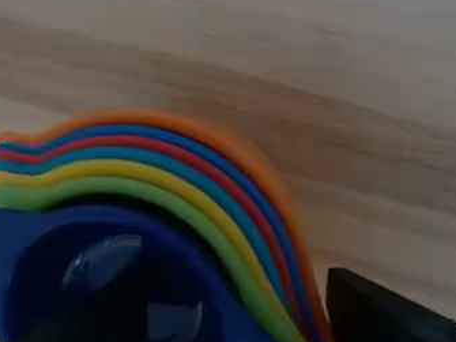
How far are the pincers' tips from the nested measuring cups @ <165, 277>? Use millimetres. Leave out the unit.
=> 24
